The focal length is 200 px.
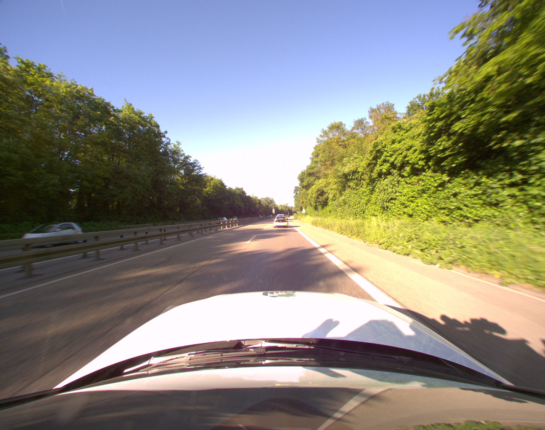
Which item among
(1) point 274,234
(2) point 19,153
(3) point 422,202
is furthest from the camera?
(2) point 19,153

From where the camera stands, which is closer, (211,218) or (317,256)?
(317,256)

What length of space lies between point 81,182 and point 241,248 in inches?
1002

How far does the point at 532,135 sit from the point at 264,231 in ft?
53.9

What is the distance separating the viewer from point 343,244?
33.3 ft

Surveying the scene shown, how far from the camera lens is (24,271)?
6517mm

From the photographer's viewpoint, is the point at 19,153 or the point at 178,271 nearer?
the point at 178,271

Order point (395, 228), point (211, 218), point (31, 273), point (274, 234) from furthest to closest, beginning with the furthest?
point (211, 218), point (274, 234), point (395, 228), point (31, 273)

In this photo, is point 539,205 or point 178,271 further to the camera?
point 539,205

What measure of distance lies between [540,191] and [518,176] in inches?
36.4

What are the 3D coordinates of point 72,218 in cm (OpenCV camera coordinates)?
(-2418, 59, 2423)

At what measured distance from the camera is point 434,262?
6.34 metres

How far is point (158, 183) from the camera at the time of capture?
38304 millimetres

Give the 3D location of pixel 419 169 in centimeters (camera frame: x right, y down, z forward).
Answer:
(939, -285, 1336)

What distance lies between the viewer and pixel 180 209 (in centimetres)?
4976

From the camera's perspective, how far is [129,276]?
5198 millimetres

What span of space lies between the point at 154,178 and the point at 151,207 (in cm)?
588

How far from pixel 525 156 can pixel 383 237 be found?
5.22 m

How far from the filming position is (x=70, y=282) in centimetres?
475

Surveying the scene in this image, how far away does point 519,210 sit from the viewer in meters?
6.88

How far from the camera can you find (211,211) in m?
66.0

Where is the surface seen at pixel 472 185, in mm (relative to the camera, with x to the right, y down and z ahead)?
(8248, -1199, 8594)

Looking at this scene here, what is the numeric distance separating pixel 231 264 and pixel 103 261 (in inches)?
183
